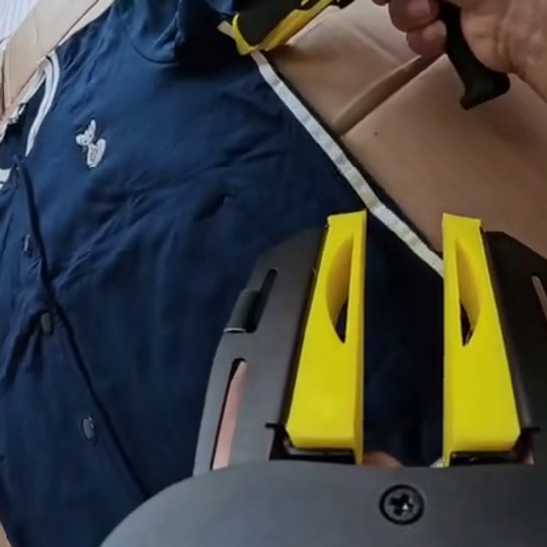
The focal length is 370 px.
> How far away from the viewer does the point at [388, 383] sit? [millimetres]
254 mm
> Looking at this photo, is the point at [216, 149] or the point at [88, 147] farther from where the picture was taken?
the point at [88, 147]
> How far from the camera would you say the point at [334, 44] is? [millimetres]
329 mm
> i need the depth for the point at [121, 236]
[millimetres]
402 mm
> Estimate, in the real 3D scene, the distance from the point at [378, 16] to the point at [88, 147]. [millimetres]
403 mm
